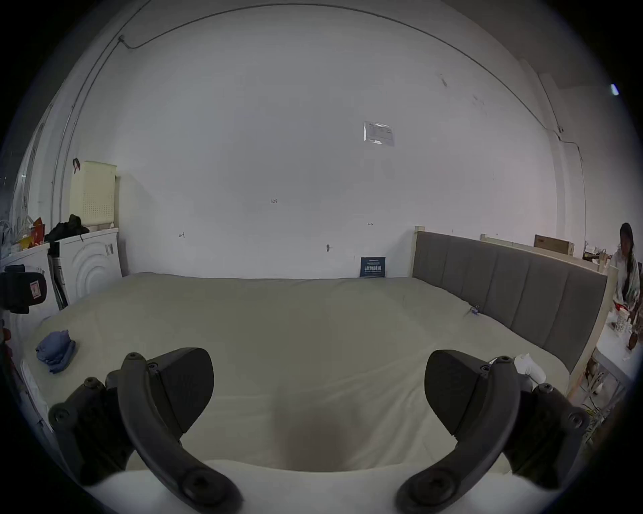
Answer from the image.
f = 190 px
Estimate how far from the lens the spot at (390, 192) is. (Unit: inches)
46 inches
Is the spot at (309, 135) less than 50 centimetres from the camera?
No
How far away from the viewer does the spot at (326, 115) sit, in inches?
40 inches
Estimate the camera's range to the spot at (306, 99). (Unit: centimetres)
98 centimetres
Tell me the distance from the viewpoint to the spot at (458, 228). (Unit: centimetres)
130 centimetres
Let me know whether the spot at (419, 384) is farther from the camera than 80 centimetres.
No
